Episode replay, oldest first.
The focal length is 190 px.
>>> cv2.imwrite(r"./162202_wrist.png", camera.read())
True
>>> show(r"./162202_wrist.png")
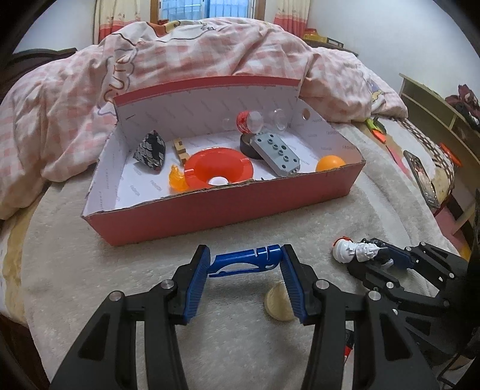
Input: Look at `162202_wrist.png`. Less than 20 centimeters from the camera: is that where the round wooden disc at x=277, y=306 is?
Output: Yep
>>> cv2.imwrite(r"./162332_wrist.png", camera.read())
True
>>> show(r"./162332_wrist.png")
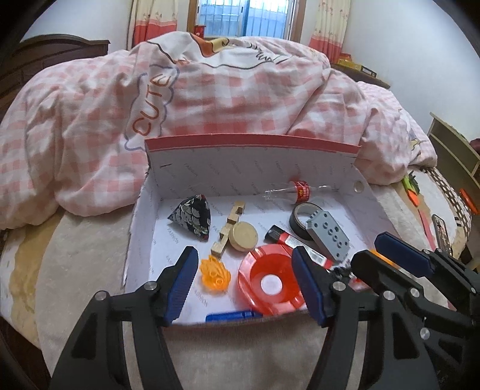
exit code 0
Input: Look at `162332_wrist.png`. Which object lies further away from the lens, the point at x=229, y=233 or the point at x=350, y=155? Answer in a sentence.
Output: Looking at the point at x=229, y=233 and the point at x=350, y=155, the one further back is the point at x=350, y=155.
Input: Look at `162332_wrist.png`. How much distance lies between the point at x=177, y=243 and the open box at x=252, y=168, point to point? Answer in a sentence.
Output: The point at x=177, y=243 and the open box at x=252, y=168 sit about 12.4 centimeters from each other.
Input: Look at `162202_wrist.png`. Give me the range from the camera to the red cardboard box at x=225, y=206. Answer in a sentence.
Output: The depth at the red cardboard box at x=225, y=206 is 14.5 centimeters.
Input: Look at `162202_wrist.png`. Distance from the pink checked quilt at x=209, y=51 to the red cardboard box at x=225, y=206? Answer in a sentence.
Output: The straight-line distance between the red cardboard box at x=225, y=206 and the pink checked quilt at x=209, y=51 is 25.5 centimeters.
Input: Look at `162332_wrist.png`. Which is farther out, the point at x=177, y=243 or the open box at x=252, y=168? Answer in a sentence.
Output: When the point at x=177, y=243 and the open box at x=252, y=168 are compared by camera distance, the farther is the open box at x=252, y=168.
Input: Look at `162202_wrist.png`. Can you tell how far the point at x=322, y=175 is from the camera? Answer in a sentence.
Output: The picture puts the point at x=322, y=175 at a depth of 15.3 centimeters.
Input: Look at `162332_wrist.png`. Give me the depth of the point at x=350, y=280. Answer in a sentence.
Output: The picture puts the point at x=350, y=280 at a depth of 15.2 centimeters.
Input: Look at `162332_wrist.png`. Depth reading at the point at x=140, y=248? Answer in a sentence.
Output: Judging by eye, the point at x=140, y=248 is 14.8 centimeters from the camera.
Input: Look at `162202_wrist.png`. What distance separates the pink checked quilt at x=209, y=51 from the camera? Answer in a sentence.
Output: Relative to the camera, the pink checked quilt at x=209, y=51 sits at a depth of 21.6 centimeters.
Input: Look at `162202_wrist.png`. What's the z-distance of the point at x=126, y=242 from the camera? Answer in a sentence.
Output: The point at x=126, y=242 has a depth from the camera of 14.2 centimeters.
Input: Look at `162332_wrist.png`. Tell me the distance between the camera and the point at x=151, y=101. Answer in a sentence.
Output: The distance between the lens and the point at x=151, y=101 is 19.7 centimeters.
